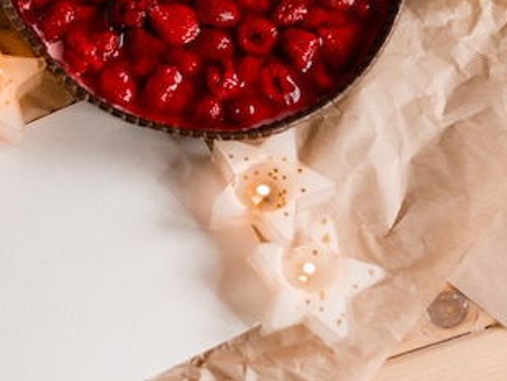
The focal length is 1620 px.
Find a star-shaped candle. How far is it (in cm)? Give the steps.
Location: (312, 281)
Opposite edges: (261, 243), (347, 316)
Size in pixels = sqrt((347 - 261)^2 + (316 - 243)^2) = 113 px
Real size ≈ 6.3 cm
Distance from the camera = focal length * real size / size in pixels = 1620 * 6.3 / 113 = 90.3 cm
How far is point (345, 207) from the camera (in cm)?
94.3
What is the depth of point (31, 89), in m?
0.949
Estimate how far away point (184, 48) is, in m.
0.908
